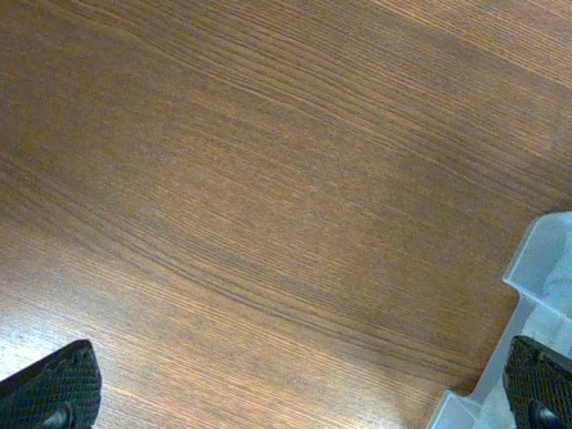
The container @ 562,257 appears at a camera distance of 303mm.
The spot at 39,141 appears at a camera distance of 348mm.
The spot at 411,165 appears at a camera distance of 343mm.
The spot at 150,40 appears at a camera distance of 344mm.
